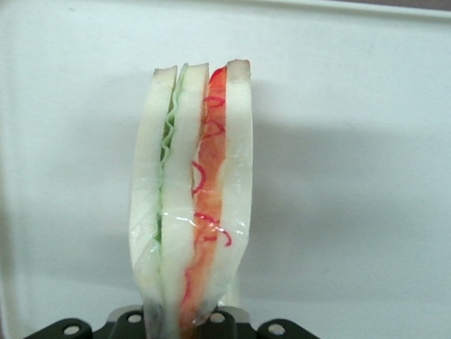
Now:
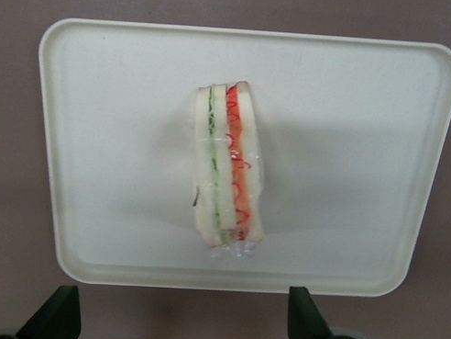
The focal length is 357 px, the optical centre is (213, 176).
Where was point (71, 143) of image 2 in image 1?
[23, 168]
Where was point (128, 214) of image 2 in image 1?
[107, 271]
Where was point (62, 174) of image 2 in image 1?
[9, 212]
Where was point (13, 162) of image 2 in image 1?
out of view
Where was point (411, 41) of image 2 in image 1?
out of view
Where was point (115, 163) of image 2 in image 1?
[88, 198]
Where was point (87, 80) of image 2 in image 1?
[45, 73]
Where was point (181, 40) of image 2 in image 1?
[189, 14]
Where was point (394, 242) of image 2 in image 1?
out of view
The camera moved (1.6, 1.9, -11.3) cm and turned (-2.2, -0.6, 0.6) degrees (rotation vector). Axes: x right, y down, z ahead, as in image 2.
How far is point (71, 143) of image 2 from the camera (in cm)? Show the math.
In image 1: (23, 168)
Lens distortion: small
Corrected for the turn = (23, 168) rotated by (2.2, 0.6, -0.6) degrees = (27, 156)
Shift in x = 27 − 71 = -44 px
Pixels from centre = 27 − 213 = -186 px
Depth = (focal length × move right − pixels from centre × move ahead) / shift = (357 × 1.6 − (-186) × (-11.3)) / (-44) = (571.2 − 2101.8) / (-44) = -1530.6 / (-44) = 34.8 cm
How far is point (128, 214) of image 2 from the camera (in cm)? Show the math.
In image 1: (107, 271)
Lens distortion: small
Corrected for the turn = (107, 271) rotated by (2.2, 0.6, -0.6) degrees = (113, 257)
Shift in y = 257 − 214 = 43 px
Pixels from centre = 257 − 176 = 81 px
Depth = (focal length × move down − pixels from centre × move ahead) / shift = (357 × 1.9 − 81 × (-11.3)) / 43 = (678.3 − (-915.3)) / 43 = 1593.6 / 43 = 37.1 cm
